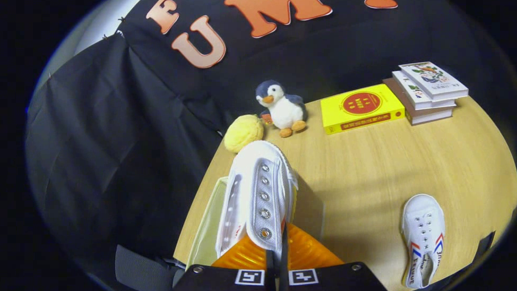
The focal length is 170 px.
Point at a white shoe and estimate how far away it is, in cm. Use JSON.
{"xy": [257, 193], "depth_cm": 13.3}
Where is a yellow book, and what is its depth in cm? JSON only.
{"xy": [361, 109], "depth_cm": 49.3}
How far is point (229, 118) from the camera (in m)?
1.118
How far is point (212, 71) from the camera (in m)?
0.822
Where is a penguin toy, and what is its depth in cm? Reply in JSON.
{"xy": [281, 107], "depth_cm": 59.1}
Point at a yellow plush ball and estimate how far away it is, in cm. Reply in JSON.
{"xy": [243, 132], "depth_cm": 63.0}
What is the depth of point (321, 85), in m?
0.746
